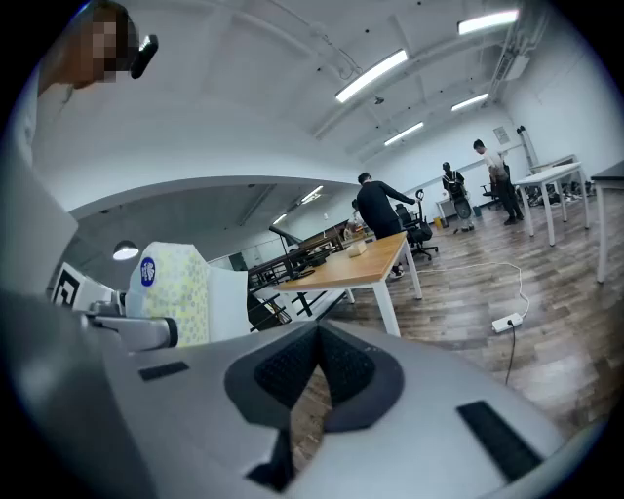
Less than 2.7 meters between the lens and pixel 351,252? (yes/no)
yes

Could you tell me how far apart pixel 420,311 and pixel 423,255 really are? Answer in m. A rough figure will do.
1.7 meters

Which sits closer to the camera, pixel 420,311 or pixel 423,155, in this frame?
pixel 420,311

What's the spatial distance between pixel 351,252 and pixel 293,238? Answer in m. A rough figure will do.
0.5 meters

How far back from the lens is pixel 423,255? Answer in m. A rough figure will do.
2.5 meters

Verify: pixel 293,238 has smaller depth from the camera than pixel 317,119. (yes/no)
yes

